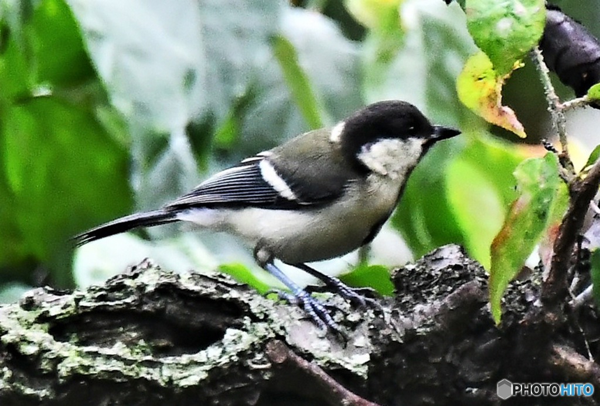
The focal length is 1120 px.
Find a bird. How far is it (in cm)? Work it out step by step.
Position in the image: (307, 196)
Edges: (77, 244), (457, 133)
Apparent span = sqrt((457 - 77)^2 + (244 - 133)^2) = 396 px
Real span: about 13.3 cm
Distance = focal length * real span / apparent span = 1120 * 13.3 / 396 = 37.6 cm
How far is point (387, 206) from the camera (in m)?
0.370
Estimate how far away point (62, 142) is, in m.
0.401
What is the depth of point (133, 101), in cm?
32.2
